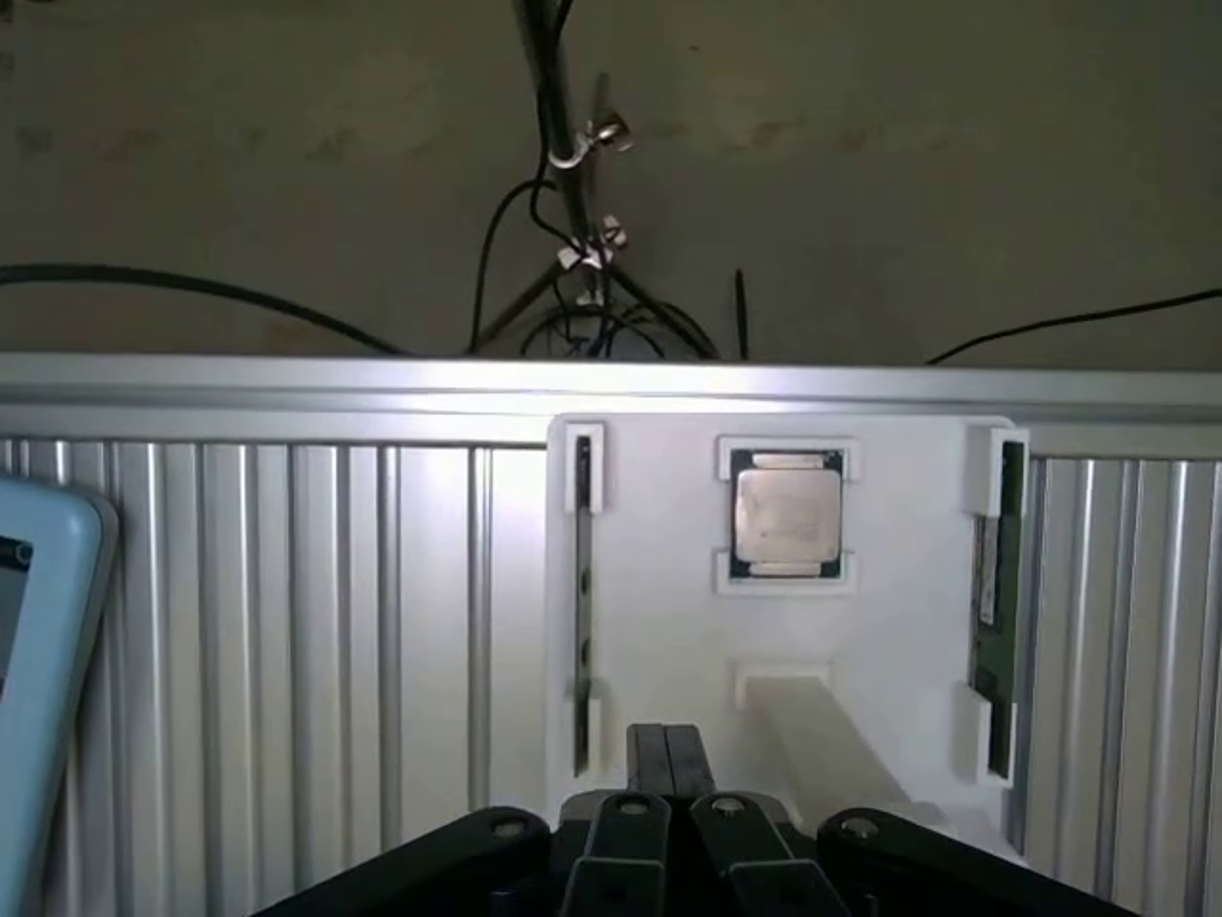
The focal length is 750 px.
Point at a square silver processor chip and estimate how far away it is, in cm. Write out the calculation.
Position in the image: (787, 491)
Opposite edges: (786, 453), (786, 575)
Apparent size = 575 − 453 = 122 px
Physical size ≈ 4.9 cm
Depth = focal length × physical size / apparent size = 750 × 4.9 / 122 = 30.1 cm
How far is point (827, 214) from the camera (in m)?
1.155
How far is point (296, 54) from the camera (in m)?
1.157
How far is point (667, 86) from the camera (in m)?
1.156
